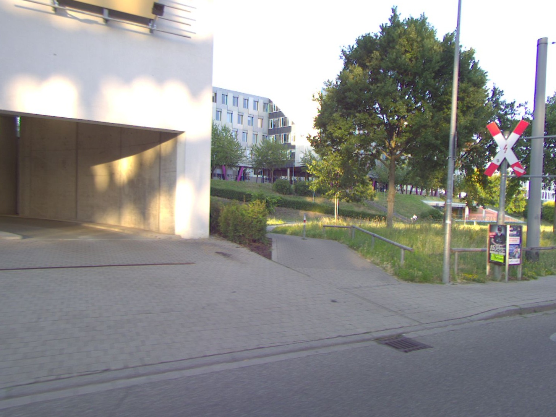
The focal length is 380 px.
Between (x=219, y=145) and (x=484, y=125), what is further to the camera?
(x=219, y=145)

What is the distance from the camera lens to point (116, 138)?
14.9 m

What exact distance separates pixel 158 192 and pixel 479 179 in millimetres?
22522

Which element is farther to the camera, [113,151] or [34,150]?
[34,150]

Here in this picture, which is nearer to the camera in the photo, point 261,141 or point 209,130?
point 209,130

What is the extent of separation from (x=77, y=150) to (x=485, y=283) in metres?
15.4

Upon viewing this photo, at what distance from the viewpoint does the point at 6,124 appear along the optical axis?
17416 millimetres

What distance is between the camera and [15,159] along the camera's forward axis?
17.9 metres

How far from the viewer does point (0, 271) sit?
21.9 ft

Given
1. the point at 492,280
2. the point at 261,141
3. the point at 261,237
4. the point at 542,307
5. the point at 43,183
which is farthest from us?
the point at 261,141

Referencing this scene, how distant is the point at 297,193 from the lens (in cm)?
6634

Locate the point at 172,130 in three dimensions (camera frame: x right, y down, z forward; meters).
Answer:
(-3.66, -2.60, 12.92)

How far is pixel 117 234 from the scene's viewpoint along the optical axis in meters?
11.8

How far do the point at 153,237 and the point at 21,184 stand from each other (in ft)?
29.3

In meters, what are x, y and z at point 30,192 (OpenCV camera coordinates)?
(-11.00, -0.67, 16.15)

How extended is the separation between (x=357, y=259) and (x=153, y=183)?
7.82 meters

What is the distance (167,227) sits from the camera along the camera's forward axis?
43.0ft

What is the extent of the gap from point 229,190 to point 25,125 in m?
39.6

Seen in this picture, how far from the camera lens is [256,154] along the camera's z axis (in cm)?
7394

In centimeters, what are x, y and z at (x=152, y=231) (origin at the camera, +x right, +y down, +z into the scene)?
(-440, 75, 1289)

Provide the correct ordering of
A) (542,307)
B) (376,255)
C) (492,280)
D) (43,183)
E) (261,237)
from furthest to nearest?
(43,183), (261,237), (376,255), (492,280), (542,307)

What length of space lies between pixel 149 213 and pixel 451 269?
1007 centimetres

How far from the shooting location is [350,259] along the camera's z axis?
32.9 ft
